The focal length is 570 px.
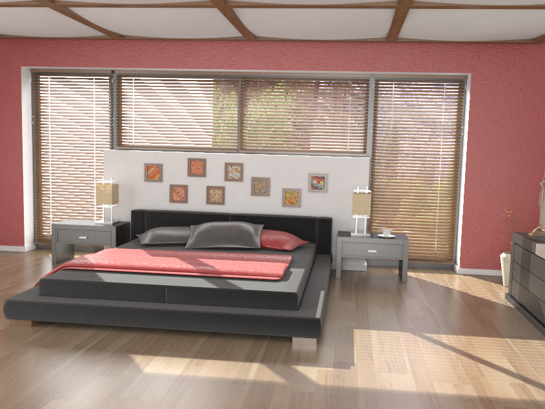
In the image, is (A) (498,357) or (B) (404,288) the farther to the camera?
(B) (404,288)

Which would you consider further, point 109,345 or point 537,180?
point 537,180

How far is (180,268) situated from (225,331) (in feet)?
2.51

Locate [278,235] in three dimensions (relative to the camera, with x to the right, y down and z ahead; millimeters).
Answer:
(63, 302, 5507)

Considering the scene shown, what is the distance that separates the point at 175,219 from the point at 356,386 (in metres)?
3.47

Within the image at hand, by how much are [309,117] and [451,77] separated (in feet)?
5.11

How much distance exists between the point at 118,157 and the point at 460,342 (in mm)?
4130

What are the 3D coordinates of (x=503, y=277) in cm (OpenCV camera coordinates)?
(225, 71, 551)

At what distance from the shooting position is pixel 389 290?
206 inches

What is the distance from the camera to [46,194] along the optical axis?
22.2 ft

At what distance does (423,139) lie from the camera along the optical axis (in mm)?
6203

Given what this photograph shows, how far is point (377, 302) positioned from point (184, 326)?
178 cm

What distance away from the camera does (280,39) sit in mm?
5778

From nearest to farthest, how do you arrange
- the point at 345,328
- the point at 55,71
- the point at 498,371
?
the point at 498,371 → the point at 345,328 → the point at 55,71

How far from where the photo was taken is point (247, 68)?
6.15 m

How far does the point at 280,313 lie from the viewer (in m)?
3.79

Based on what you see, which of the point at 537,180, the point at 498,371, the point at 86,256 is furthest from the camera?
the point at 537,180

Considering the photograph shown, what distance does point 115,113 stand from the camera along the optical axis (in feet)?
21.7

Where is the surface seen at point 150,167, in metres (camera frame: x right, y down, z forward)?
(-1.33, -0.40, 6.29)

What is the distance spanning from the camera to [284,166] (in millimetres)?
6094

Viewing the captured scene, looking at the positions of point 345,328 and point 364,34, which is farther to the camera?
point 364,34

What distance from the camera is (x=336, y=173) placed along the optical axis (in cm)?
603

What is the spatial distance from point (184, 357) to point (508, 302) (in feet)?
9.75
